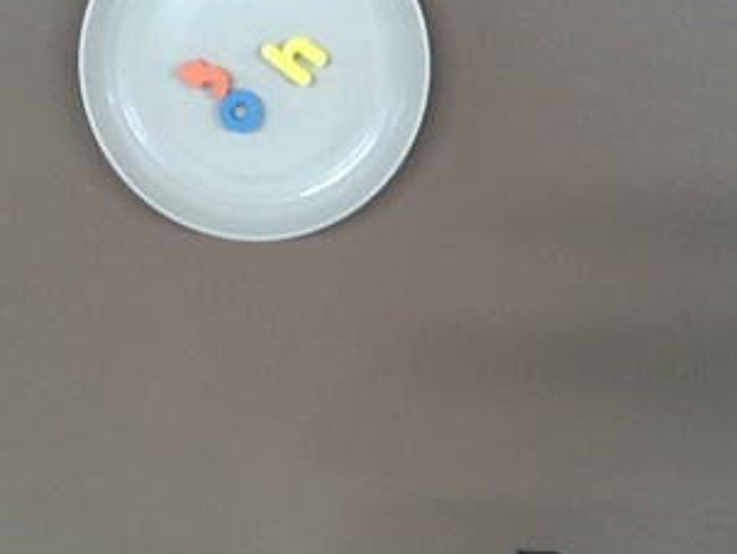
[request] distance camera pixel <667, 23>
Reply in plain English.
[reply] The range from the camera to pixel <667, 23> is 550 millimeters.
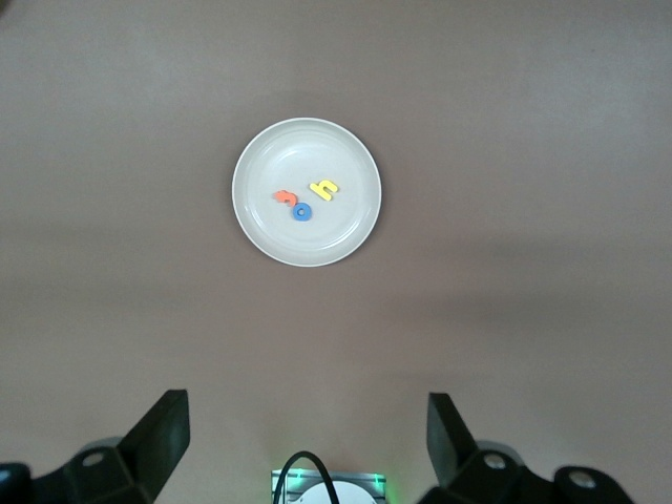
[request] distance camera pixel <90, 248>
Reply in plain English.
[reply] The range from the camera to pixel <90, 248> is 592 millimeters.
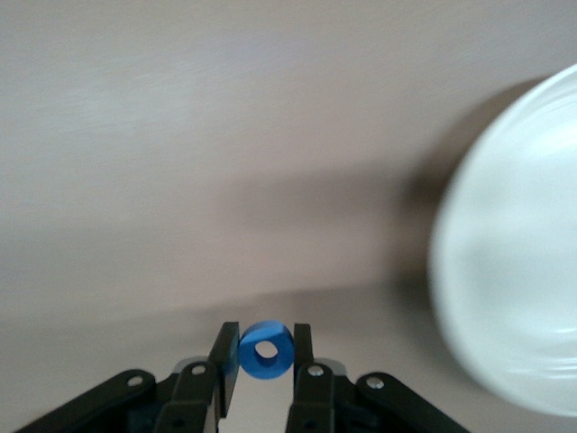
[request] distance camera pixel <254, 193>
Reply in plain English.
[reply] The range from the camera to pixel <254, 193> is 197 millimeters.
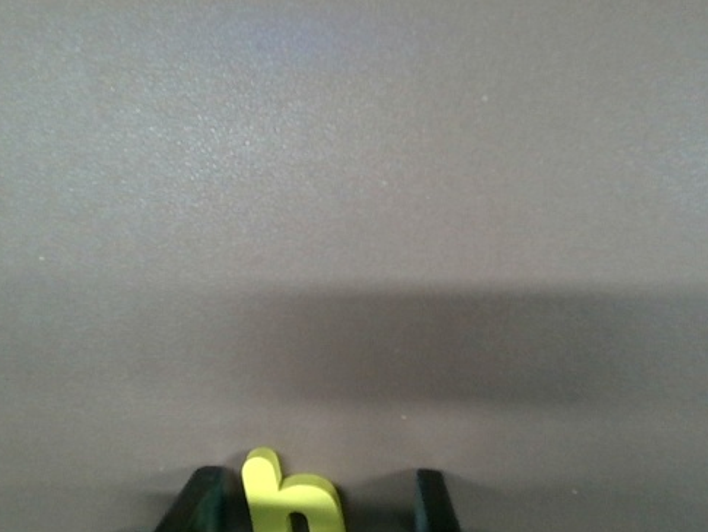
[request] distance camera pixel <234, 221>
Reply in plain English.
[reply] The range from the camera to pixel <234, 221> is 148 millimeters.
